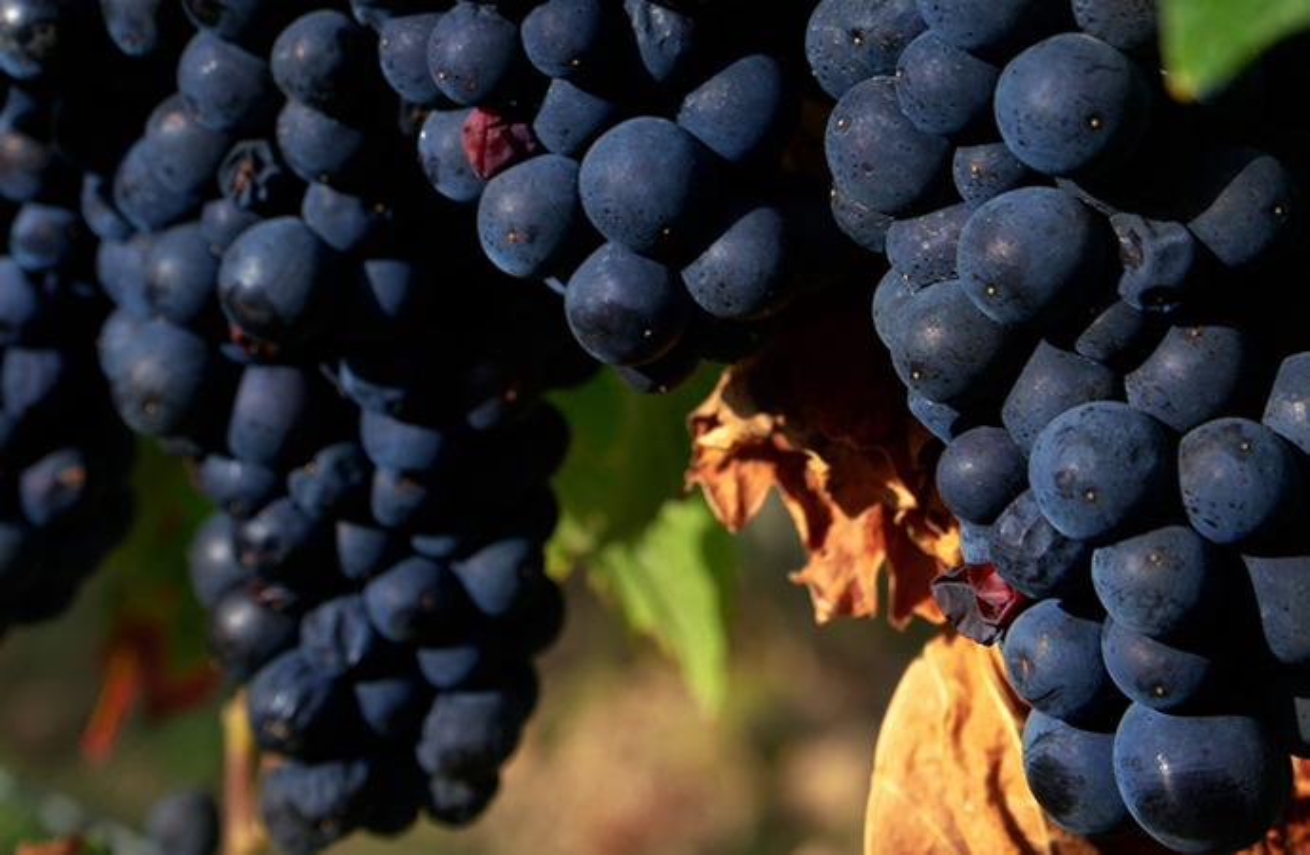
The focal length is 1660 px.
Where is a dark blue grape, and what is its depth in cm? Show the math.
Location: (1031, 255)
Opposite edges: (961, 280), (1107, 228)
Size in the image = sqrt((1107 - 961)**2 + (280 - 228)**2) = 155 px
True size ~ 1.3 cm
Depth = focal length * true size / size in the image = 1660 * 1.3 / 155 = 13.9 cm
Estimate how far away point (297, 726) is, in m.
0.195
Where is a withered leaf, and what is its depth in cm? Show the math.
Location: (832, 462)
Opposite edges: (764, 352), (931, 618)
Size in the image = sqrt((931 - 764)**2 + (618 - 352)**2) = 314 px
True size ~ 3.5 cm
Depth = focal length * true size / size in the image = 1660 * 3.5 / 314 = 18.5 cm
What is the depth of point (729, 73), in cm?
15.7
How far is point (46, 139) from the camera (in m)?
0.191
